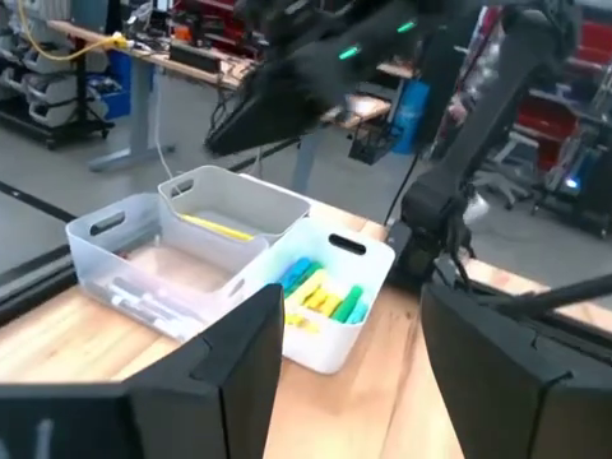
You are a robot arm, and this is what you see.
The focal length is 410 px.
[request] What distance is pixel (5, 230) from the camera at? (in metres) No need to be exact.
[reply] 1.9 metres
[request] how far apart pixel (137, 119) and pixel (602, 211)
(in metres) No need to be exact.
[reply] 3.7 metres
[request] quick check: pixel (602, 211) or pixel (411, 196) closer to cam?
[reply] Pixel (411, 196)
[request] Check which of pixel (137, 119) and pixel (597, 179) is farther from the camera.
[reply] Pixel (597, 179)
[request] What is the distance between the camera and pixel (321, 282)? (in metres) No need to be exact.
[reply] 0.6 metres
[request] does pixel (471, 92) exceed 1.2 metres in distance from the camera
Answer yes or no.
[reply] No
